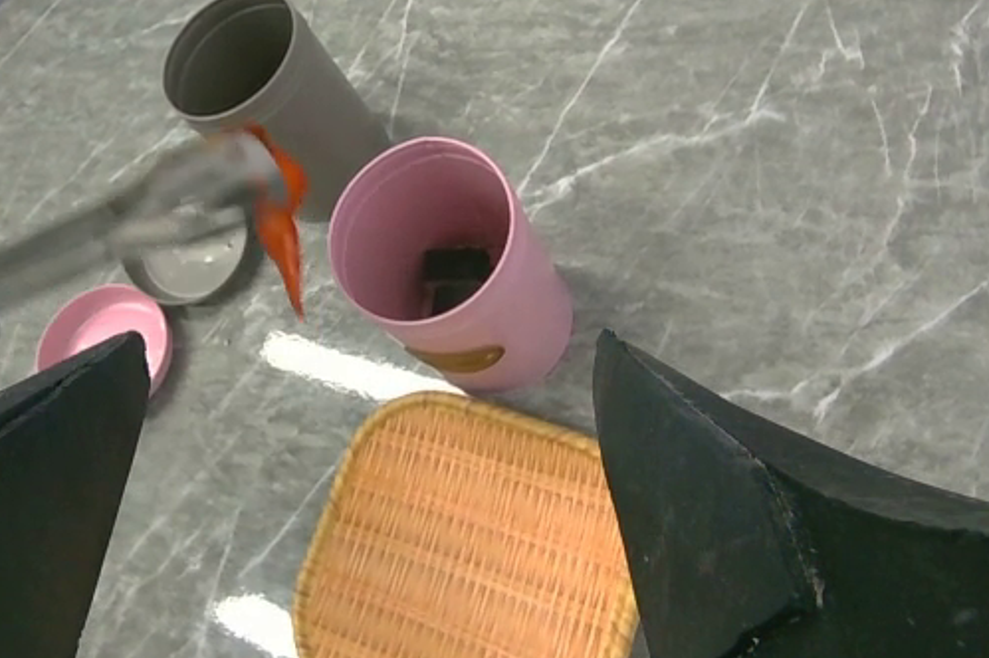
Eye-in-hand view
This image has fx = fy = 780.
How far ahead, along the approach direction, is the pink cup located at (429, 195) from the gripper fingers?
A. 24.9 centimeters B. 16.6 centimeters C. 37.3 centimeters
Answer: A. 24.9 centimeters
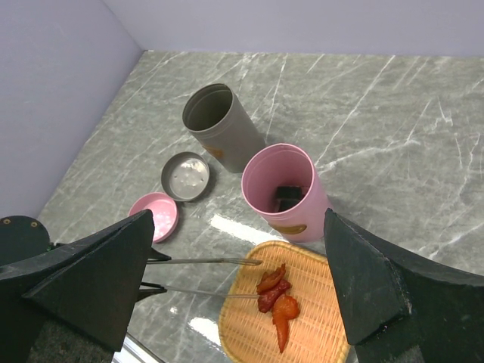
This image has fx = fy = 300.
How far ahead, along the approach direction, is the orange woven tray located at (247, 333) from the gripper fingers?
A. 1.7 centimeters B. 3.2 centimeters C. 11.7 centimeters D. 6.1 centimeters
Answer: B. 3.2 centimeters
